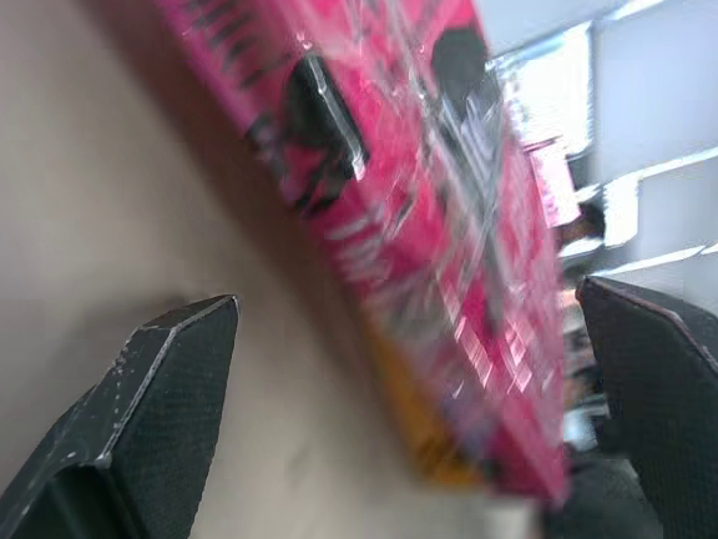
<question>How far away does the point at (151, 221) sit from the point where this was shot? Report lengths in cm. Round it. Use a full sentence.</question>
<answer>The distance between the lens and the point at (151, 221) is 10 centimetres.</answer>
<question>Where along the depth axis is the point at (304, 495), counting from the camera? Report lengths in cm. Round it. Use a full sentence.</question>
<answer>The distance from the camera to the point at (304, 495) is 12 centimetres.</answer>
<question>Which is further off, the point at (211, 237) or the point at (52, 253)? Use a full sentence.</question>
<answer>Between the point at (211, 237) and the point at (52, 253), the one lying at greater depth is the point at (211, 237).</answer>
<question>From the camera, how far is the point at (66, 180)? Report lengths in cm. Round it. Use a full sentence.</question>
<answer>The distance from the camera to the point at (66, 180) is 8 centimetres.</answer>
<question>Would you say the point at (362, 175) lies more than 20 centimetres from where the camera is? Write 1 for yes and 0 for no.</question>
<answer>0</answer>
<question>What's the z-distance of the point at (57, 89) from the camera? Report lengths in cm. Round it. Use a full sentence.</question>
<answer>In camera coordinates, the point at (57, 89) has a depth of 9 centimetres.</answer>
